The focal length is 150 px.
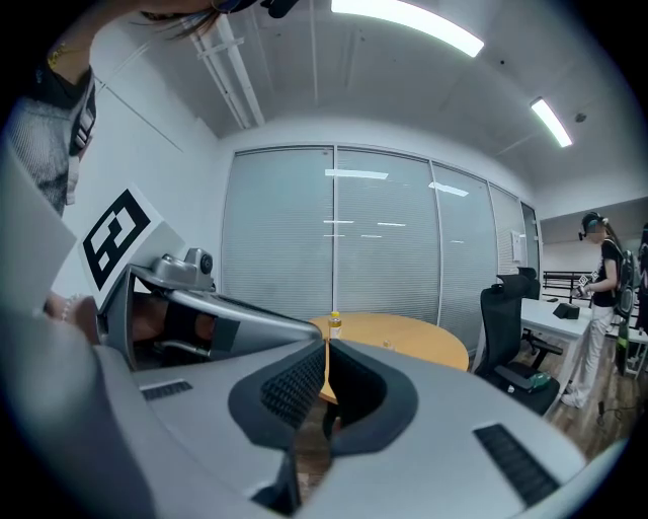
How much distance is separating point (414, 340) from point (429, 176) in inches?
65.41

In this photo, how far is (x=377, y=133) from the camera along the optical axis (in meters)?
1.377

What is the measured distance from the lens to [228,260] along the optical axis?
4.264ft

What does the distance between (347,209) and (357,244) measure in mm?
339

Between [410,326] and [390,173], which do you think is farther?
[390,173]

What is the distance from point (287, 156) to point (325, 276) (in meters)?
1.247

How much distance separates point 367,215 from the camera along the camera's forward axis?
1350mm

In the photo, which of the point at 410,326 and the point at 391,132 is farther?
the point at 391,132

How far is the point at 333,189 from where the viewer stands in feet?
4.421

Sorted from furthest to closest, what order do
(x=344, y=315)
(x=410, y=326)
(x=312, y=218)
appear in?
1. (x=312, y=218)
2. (x=344, y=315)
3. (x=410, y=326)

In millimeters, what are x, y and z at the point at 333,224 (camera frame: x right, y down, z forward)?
(69, -338, 1341)

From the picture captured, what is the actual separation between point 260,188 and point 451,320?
240.6 cm

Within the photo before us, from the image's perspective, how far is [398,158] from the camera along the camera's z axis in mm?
1374

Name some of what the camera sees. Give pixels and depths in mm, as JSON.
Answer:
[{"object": "bottle", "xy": [335, 325], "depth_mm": 735}]

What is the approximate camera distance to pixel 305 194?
1.337 m

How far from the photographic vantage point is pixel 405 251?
1.353m

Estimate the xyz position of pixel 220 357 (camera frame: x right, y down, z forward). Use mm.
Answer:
(-68, 61, 78)

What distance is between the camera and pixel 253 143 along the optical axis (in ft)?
4.339
